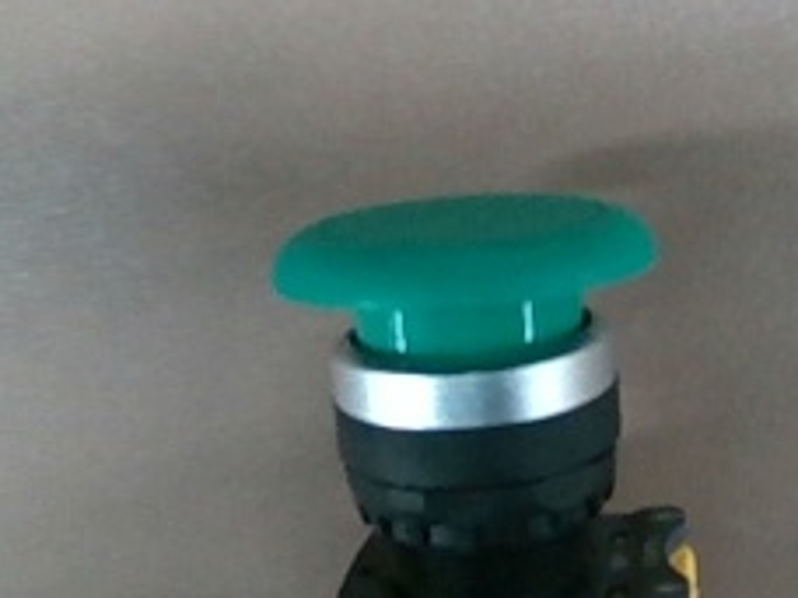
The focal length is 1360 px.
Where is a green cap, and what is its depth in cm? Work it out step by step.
Pixel: (453, 281)
Opposite edges: (285, 294), (645, 270)
Apparent size = √((645 − 285)² + (294 − 270)²) = 361 px
Actual size ≈ 3.7 cm
Depth = focal length × actual size ÷ apparent size = 1360 × 3.7 ÷ 361 = 13.9 cm
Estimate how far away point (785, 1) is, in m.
0.160
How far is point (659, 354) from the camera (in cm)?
16.9
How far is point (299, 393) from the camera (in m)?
0.174
